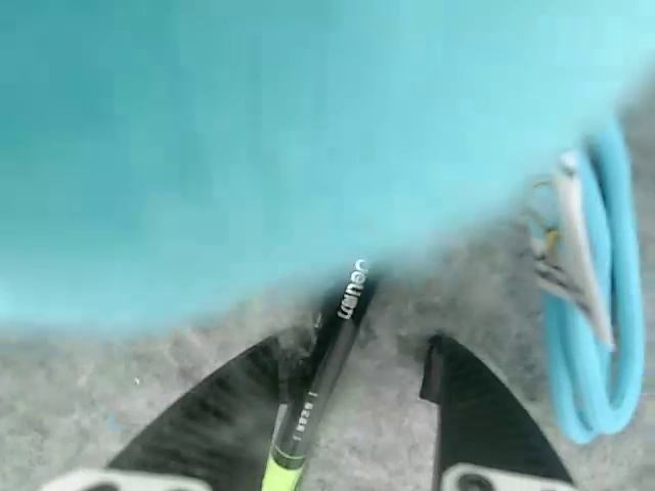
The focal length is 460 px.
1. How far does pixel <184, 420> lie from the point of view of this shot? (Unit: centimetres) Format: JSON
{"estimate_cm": 8.7}
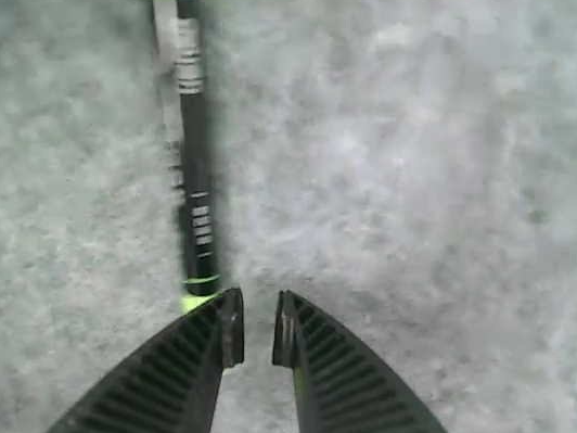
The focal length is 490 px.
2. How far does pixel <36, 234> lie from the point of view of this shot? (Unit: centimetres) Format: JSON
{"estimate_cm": 12.4}
